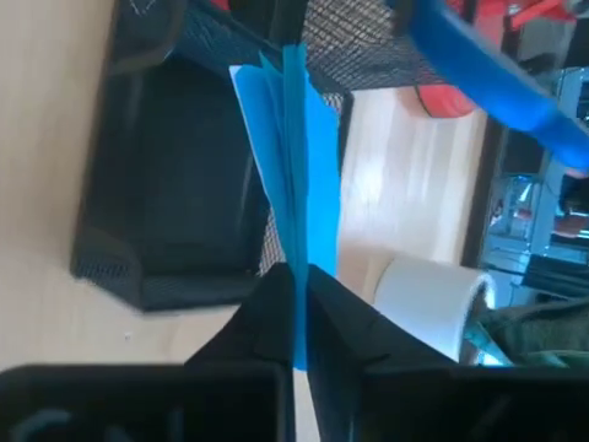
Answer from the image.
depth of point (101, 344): 0.167 m
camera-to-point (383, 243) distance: 0.358 m
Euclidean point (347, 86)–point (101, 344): 0.164 m
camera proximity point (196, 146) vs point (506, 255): point (196, 146)
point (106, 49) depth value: 0.152 m
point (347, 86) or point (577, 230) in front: point (347, 86)
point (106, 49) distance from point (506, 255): 3.195 m
